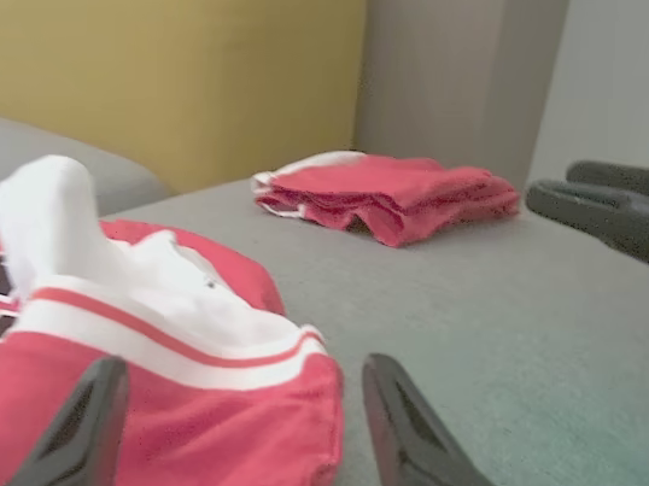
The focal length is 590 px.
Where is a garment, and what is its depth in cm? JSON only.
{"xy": [399, 197], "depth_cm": 41.0}
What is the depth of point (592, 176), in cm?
22.7
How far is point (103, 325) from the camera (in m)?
0.142
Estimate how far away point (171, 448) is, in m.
0.142
